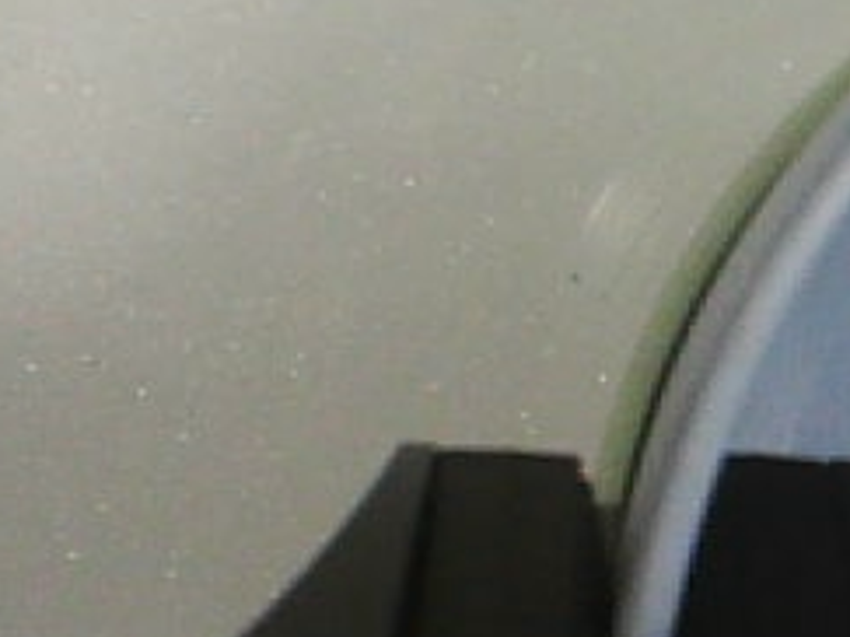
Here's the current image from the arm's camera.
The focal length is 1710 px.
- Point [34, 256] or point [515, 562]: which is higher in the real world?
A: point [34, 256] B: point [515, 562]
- B
